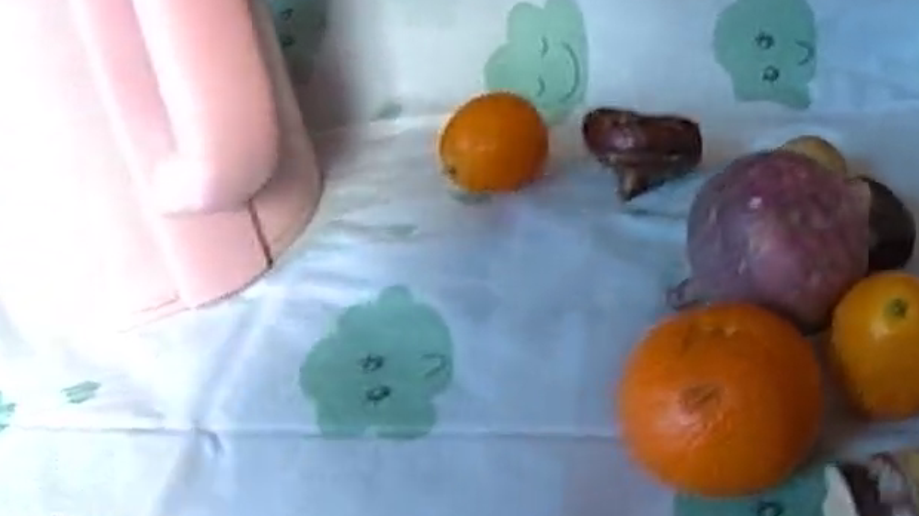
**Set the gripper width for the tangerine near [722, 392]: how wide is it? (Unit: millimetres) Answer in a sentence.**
Measured across, the tangerine near [722, 392] comes to 47 mm.

